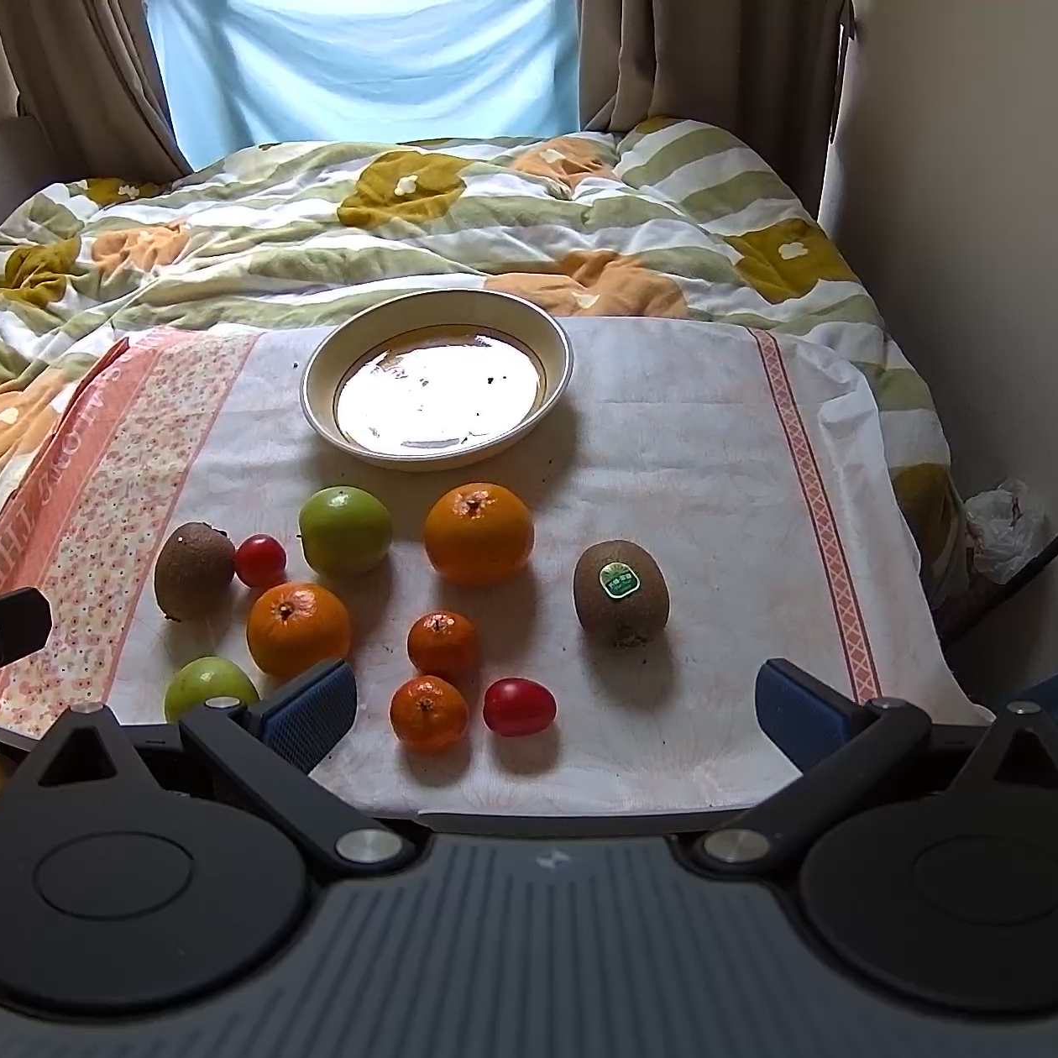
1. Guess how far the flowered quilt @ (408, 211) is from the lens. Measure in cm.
99.2 cm
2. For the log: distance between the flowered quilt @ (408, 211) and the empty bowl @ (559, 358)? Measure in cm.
72.5 cm
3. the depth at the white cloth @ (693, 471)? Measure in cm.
42.3 cm
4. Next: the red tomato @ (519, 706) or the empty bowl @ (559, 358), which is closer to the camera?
the red tomato
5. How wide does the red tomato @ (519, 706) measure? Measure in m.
0.037 m
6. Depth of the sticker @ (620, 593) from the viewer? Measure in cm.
32.1 cm
